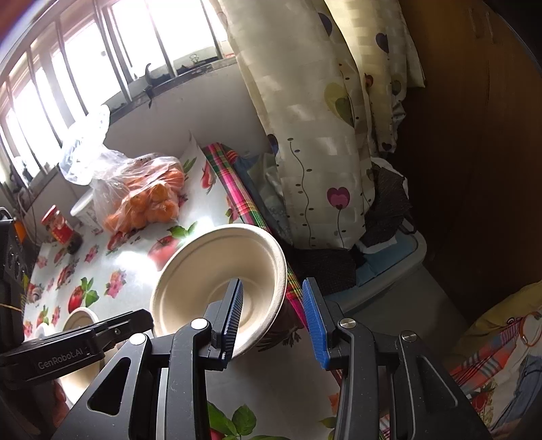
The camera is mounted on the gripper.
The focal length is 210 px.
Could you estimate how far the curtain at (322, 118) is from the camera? approx. 10.9 in
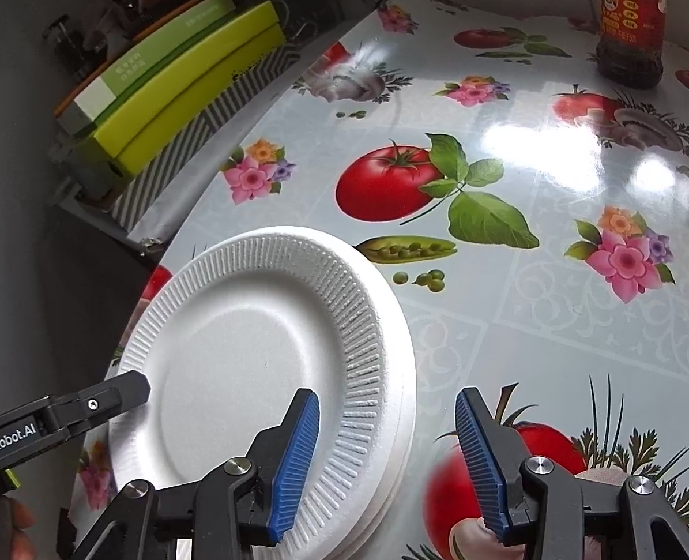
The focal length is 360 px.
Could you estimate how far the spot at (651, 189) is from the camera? approx. 5.5 in
